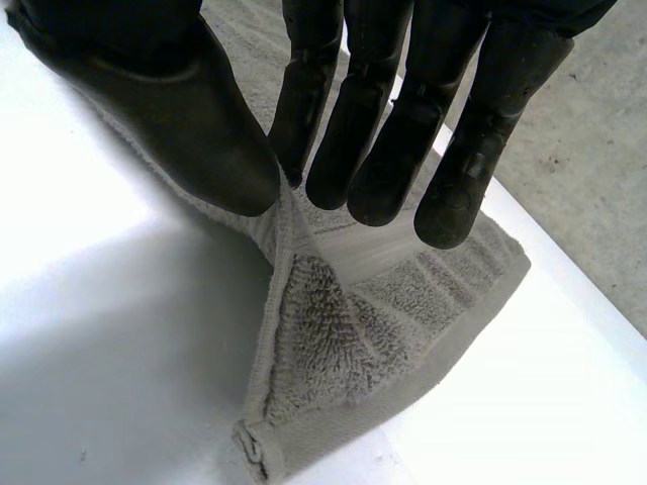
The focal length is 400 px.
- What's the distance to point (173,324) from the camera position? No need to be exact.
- about 14 centimetres
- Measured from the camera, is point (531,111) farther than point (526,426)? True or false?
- true
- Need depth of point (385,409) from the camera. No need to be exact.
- about 17 centimetres
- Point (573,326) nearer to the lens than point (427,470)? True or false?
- false
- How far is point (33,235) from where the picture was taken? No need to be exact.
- about 14 centimetres
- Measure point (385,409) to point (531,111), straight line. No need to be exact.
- about 57 centimetres
